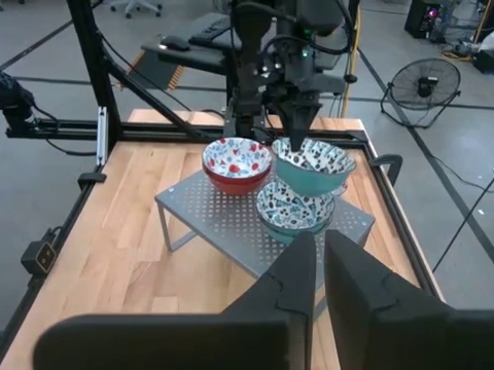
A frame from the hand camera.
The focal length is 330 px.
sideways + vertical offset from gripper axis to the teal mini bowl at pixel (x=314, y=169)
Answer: Move the gripper 26 millimeters to the right and 96 millimeters down.
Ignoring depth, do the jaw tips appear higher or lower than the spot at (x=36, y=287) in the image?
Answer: In the image, the jaw tips appear higher than the spot at (x=36, y=287).
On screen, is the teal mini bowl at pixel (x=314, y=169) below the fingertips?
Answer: No.
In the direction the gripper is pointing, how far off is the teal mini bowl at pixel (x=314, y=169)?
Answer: It's 384 millimeters.
